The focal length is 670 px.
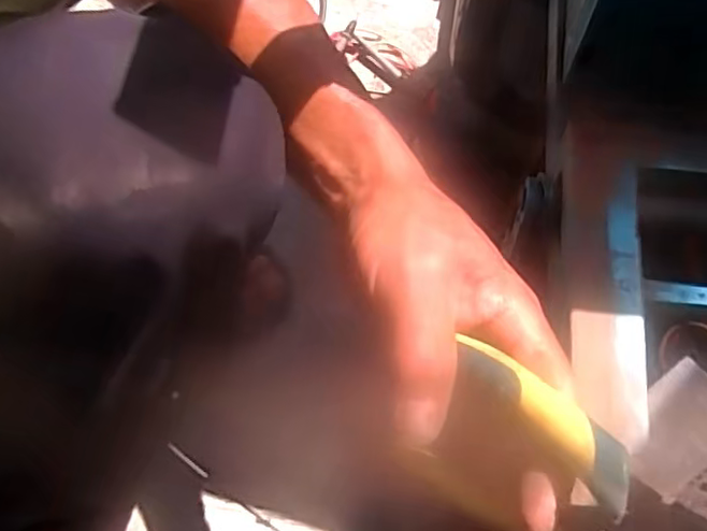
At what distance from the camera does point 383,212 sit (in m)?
0.28

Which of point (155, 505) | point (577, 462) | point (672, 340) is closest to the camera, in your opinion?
point (577, 462)

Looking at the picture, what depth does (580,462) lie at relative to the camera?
0.22m

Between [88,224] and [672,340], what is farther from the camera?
[672,340]

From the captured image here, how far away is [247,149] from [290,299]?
435 millimetres

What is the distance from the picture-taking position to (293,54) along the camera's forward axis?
0.33 m

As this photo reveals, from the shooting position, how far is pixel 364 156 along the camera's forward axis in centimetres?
30.4

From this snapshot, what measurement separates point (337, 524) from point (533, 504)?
476 mm

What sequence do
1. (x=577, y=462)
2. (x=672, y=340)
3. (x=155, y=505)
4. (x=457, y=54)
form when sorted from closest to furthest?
(x=577, y=462) → (x=672, y=340) → (x=155, y=505) → (x=457, y=54)

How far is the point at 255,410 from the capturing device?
26.78 inches

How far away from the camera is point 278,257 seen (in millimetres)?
682

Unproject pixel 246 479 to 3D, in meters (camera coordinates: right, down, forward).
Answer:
(-0.098, 0.197, 0.670)

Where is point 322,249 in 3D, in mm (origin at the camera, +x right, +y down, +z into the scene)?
(-29, -19, 682)

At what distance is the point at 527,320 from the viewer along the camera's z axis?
0.27 m

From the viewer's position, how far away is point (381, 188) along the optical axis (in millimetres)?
289

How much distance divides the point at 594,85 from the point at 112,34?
40.1 centimetres

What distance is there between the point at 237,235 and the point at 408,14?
60.8 cm

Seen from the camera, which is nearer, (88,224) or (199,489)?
(88,224)

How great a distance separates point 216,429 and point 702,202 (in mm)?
476

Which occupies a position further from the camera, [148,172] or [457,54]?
[457,54]

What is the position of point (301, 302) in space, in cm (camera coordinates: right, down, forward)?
(-5.0, 3.4, 68.7)

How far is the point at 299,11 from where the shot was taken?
13.39 inches

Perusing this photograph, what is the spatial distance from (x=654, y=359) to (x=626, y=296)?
0.06m
